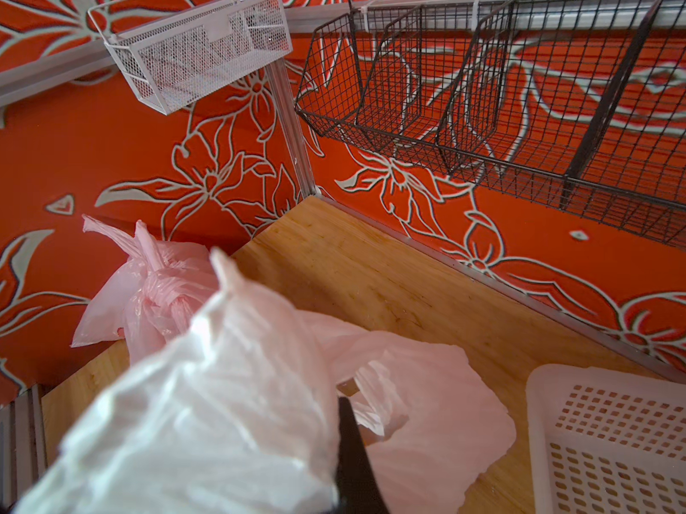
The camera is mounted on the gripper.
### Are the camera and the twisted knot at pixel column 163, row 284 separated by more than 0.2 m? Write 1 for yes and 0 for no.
1

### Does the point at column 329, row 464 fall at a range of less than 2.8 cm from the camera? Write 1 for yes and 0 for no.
0

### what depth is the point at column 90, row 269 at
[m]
0.556 m

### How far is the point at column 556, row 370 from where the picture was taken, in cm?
33.8 cm

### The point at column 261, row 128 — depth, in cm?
69.7 cm

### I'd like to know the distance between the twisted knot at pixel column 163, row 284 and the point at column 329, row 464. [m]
0.368 m

